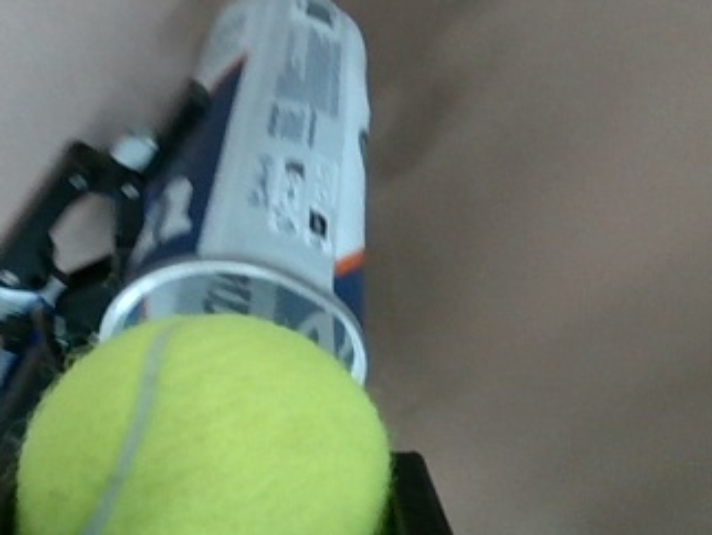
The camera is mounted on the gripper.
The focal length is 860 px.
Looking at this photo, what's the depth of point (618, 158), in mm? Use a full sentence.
Along the camera's viewing axis, point (618, 158) is 444 mm out.
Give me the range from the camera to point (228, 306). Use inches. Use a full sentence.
The camera is separated from point (228, 306) by 8.4 in.
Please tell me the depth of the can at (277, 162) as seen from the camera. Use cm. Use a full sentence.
The camera sees the can at (277, 162) at a depth of 25.0 cm.
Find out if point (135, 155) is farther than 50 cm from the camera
no
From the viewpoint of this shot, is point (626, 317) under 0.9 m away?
yes
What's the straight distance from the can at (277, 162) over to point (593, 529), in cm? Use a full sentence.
The can at (277, 162) and point (593, 529) are 47.5 cm apart.
